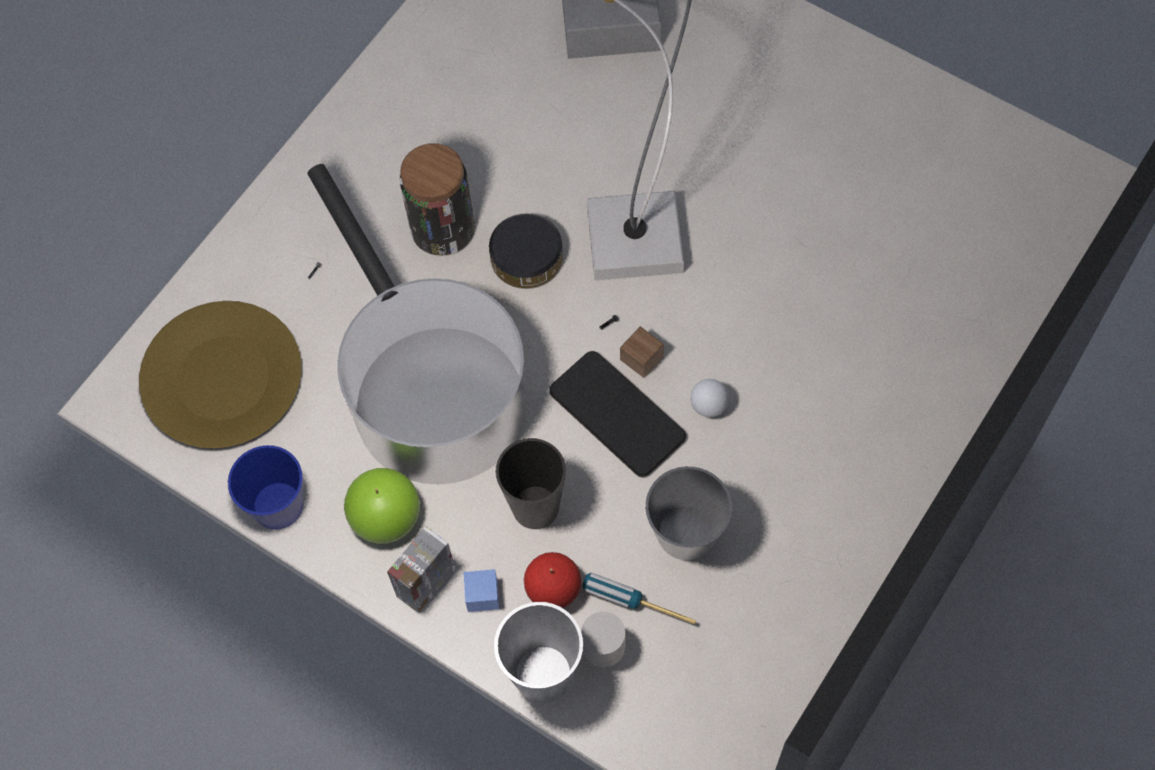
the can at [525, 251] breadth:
0.08 m
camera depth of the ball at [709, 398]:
1.94 m
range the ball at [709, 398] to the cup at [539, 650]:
0.33 m
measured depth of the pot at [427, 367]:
2.01 m
